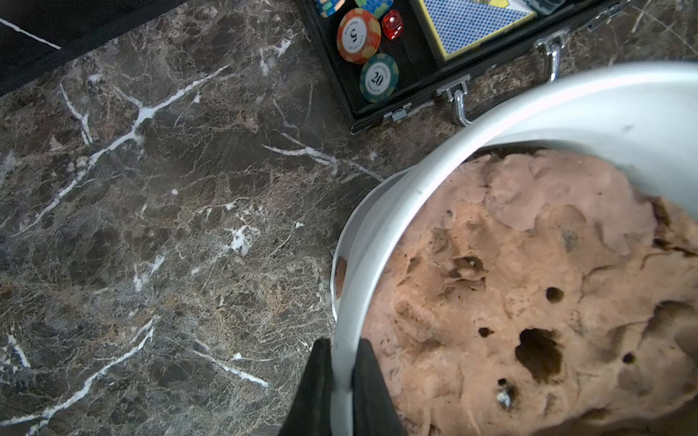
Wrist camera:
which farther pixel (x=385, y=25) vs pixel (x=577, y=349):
pixel (x=385, y=25)
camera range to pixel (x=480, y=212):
11 cm
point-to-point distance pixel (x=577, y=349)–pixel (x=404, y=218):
11 cm
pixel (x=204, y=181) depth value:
26 cm
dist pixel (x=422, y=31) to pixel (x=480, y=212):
20 cm
